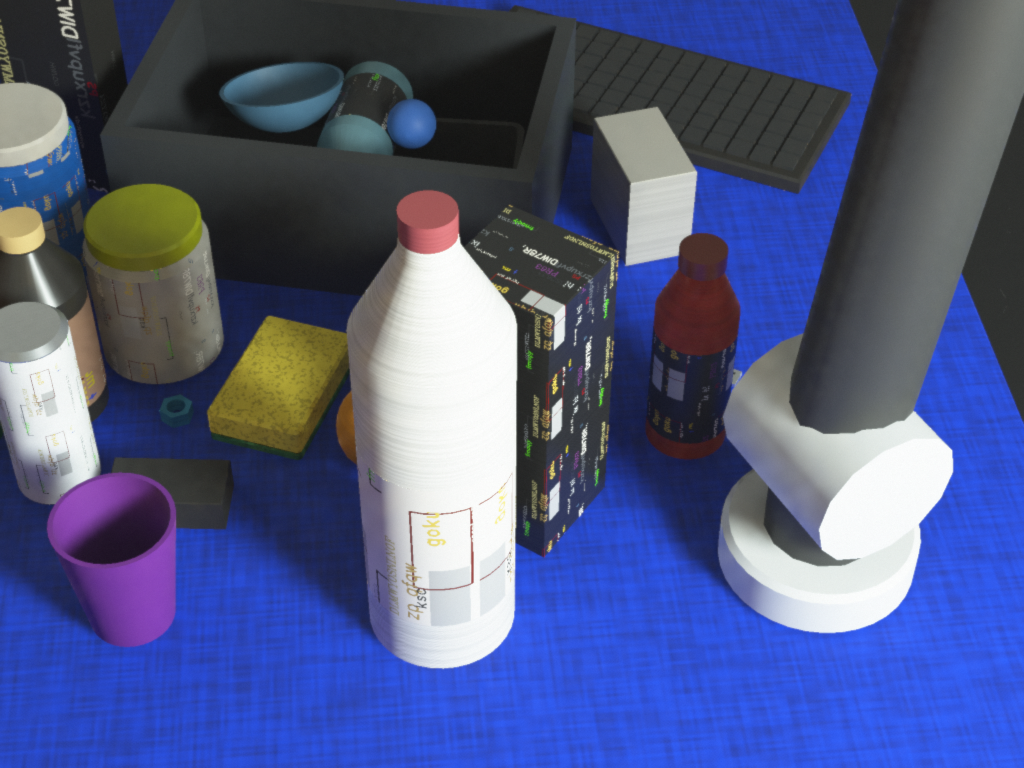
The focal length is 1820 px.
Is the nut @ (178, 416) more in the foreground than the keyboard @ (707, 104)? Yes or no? yes
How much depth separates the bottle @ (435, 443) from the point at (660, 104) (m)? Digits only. 0.51
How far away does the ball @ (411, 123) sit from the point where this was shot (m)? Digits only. 1.28
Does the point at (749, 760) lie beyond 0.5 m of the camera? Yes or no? yes
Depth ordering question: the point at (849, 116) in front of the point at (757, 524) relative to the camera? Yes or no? no
